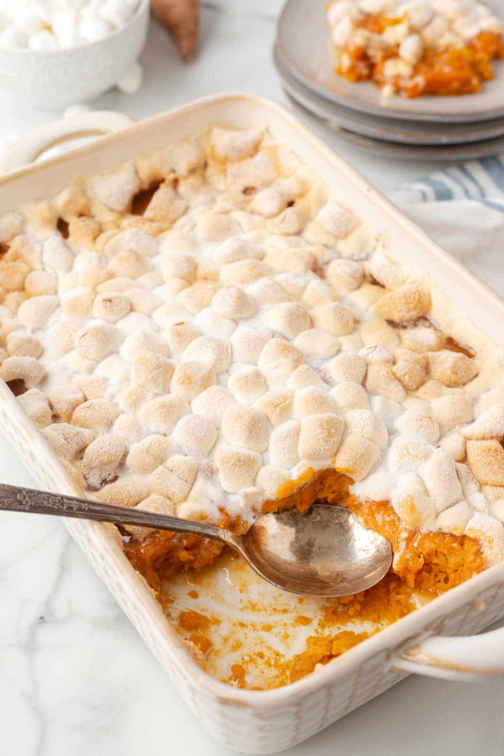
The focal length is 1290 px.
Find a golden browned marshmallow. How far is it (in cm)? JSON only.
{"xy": [441, 479], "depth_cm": 47.1}
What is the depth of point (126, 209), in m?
0.580
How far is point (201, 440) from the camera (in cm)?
48.3
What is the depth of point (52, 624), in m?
0.482
